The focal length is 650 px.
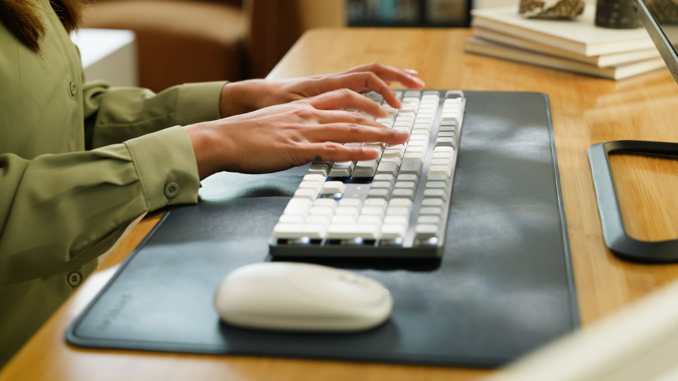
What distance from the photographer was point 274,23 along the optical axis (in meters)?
2.06

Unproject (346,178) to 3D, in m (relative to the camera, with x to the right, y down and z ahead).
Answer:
(0.01, -0.01, 0.58)

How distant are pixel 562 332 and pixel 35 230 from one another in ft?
1.27

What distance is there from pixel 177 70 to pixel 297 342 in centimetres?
180

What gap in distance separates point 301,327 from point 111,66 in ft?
4.70

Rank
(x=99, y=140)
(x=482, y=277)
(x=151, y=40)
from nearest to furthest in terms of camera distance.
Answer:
(x=482, y=277) < (x=99, y=140) < (x=151, y=40)

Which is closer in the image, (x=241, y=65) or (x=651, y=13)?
(x=651, y=13)

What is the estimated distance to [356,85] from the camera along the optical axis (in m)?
0.80

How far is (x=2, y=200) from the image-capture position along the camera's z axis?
50 cm

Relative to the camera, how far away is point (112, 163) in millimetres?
542

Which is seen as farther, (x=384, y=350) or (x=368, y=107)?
(x=368, y=107)

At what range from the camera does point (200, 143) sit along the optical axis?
593 millimetres

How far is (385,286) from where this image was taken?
43cm

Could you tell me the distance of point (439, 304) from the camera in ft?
1.35

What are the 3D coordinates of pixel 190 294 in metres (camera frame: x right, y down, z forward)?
(-0.10, 0.07, 0.44)

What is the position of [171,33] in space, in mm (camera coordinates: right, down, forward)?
(-519, -488, 2031)

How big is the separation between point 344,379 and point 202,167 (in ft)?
0.97

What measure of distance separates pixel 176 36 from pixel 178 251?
1.66m

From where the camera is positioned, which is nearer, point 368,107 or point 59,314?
point 59,314

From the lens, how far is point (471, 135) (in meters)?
0.72

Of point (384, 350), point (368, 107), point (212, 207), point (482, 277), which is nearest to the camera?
point (384, 350)

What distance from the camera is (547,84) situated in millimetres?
942

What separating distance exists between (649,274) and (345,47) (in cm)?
82
